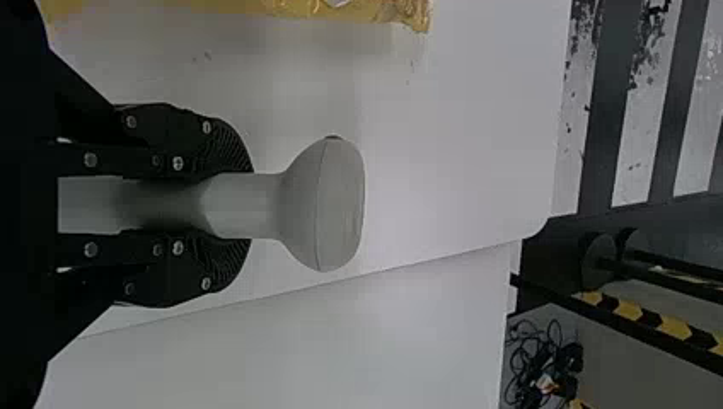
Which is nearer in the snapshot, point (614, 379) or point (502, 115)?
point (502, 115)

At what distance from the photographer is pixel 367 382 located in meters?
0.394

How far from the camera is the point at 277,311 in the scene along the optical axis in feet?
1.077

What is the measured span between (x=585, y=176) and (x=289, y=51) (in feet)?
6.303

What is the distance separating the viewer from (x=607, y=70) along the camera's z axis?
1.753 m

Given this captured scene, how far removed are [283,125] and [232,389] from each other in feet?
0.754

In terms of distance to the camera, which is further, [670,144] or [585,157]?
[670,144]

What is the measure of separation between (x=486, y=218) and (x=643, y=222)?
7.844 ft

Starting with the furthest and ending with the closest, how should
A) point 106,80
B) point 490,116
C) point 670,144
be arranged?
point 670,144
point 490,116
point 106,80

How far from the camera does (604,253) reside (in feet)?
6.424

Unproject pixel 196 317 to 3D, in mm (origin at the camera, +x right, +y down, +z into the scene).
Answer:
(-135, 91, 291)

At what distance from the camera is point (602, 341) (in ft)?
6.329

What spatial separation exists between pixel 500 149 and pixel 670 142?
8.216ft

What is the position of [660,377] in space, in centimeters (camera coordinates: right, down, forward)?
(136.8, 81.6, 171.4)

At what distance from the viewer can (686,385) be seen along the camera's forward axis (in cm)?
163.4

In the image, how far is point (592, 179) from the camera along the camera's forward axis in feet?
6.089

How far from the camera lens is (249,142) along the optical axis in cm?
26.0
